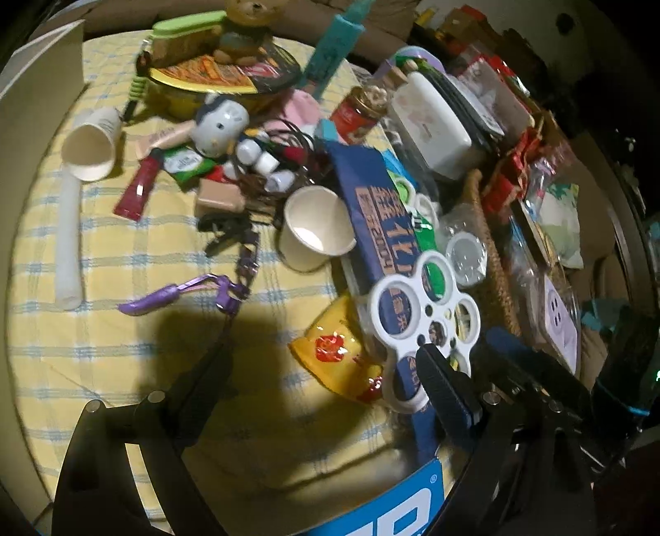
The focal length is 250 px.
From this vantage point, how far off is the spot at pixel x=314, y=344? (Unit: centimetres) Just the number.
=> 16.0
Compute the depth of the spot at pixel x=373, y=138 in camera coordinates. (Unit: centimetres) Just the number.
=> 30.3
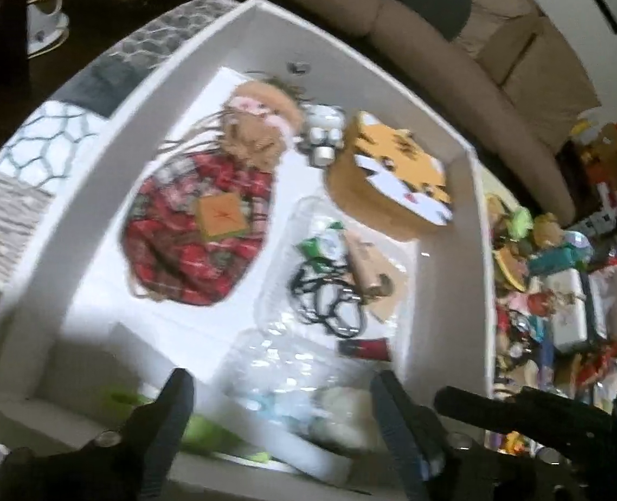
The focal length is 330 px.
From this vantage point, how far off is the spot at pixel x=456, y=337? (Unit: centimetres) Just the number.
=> 28.2
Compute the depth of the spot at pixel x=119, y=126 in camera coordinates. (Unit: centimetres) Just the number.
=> 14.4
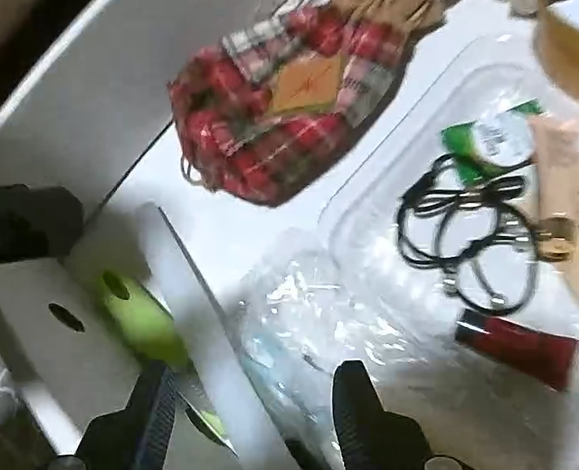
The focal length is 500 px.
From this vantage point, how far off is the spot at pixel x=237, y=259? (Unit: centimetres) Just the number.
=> 26.7
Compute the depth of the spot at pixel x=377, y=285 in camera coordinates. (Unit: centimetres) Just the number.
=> 23.7
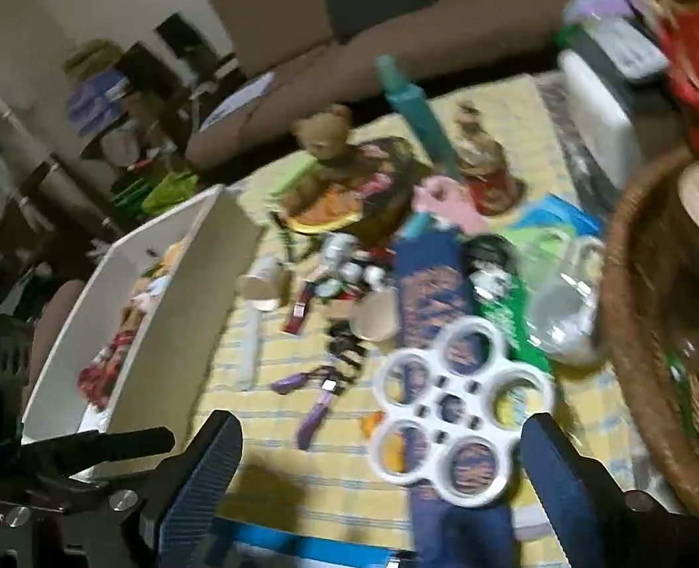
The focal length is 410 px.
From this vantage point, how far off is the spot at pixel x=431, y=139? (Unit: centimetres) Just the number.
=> 39.5
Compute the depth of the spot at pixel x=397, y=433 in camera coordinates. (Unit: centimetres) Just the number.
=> 24.6
